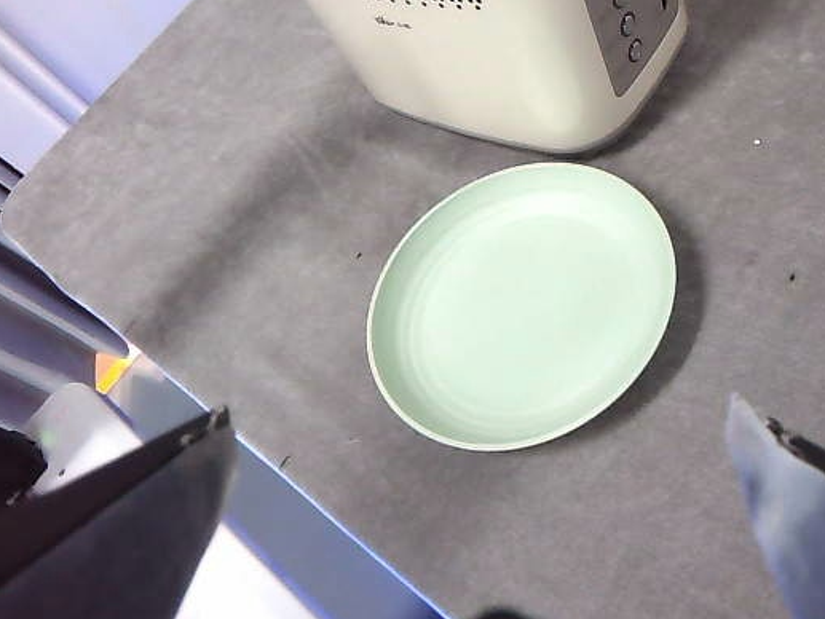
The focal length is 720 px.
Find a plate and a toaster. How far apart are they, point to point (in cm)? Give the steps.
Plate: at (521, 302), depth ≈ 46.0 cm
Toaster: at (511, 26), depth ≈ 40.1 cm
Difference across the image ≈ 15.5 cm
Depth difference = 46.0 − 40.1 = 5.9 cm
Total distance = √(difference across the image² + depth difference²) = √(15.5² + 5.9²) = 16.6 cm
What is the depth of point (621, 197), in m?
0.451
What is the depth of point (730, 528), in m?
0.350
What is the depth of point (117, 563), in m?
0.093
